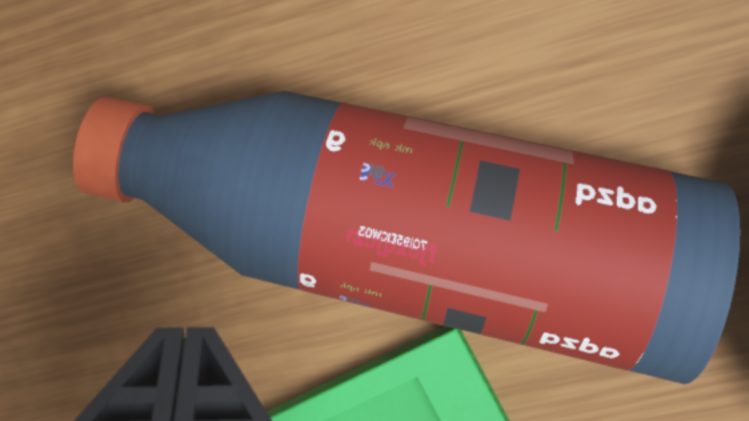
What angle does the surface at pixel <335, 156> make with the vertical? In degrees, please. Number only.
58
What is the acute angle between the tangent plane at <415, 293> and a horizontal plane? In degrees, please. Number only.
36
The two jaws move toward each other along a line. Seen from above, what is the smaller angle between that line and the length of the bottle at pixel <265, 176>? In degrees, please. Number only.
12
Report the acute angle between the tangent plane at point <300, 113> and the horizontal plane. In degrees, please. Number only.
57
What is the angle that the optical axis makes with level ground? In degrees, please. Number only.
80
